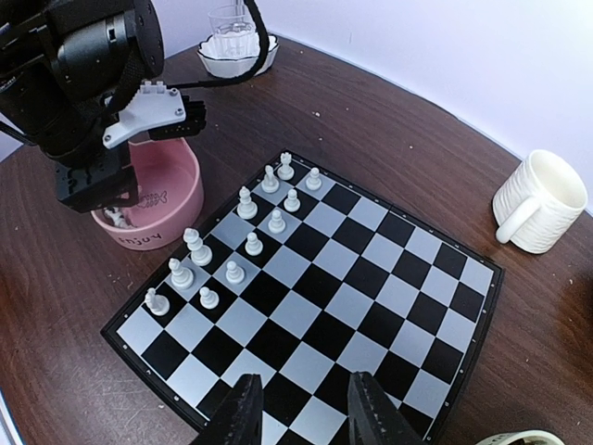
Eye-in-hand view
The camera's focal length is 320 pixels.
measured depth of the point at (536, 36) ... 11.9 inches
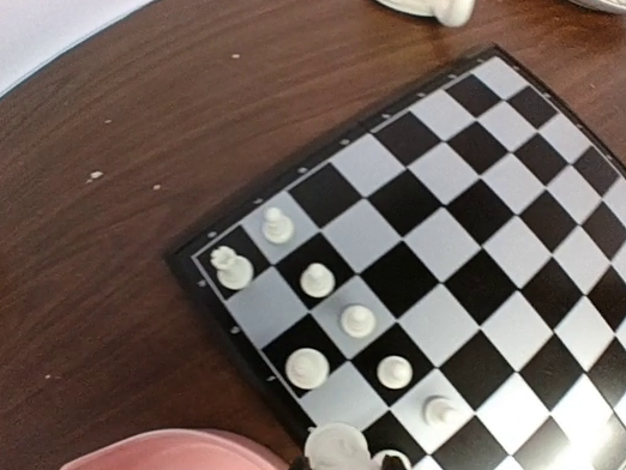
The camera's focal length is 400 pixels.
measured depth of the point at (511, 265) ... 8.0 inches
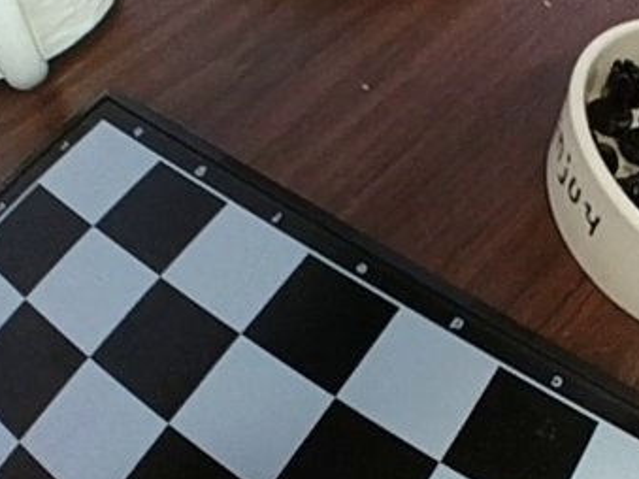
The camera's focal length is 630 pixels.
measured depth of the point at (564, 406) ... 6.1 inches
